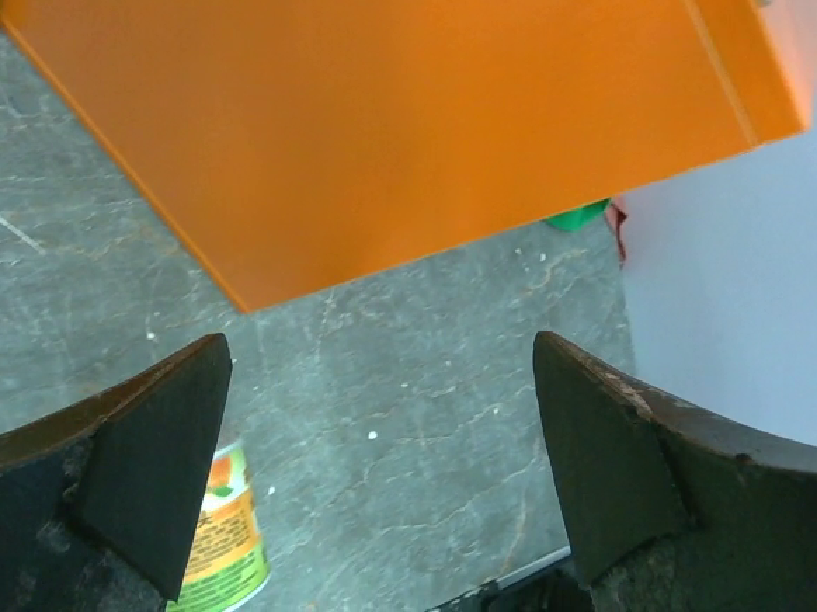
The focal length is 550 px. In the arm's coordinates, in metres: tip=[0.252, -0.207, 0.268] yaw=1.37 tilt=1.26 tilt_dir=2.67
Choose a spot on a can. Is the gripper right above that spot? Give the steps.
Can: pixel (228, 570)
Spot straight below the gripper: (124, 397)
Error right in the picture ≈ 0.043 m
Error up in the picture ≈ -0.093 m
Picture right, in the arm's axes = (cos(yaw), sin(yaw)) = (cos(1.37), sin(1.37)) = (0.199, 0.980)
Picture up, in the arm's axes = (-sin(yaw), cos(yaw)) = (-0.980, 0.199)
Move = error right · picture right + error up · picture up = 0.043 · (0.199, 0.980) + (-0.093) · (-0.980, 0.199) = (0.100, 0.024) m
Target = tip + move = (0.252, -0.207) + (0.100, 0.024) = (0.352, -0.183) m
Length of the move = √(0.100² + 0.024²) = 0.103 m
Lined up (within 0.02 m)? 0.103 ≥ 0.02, so no
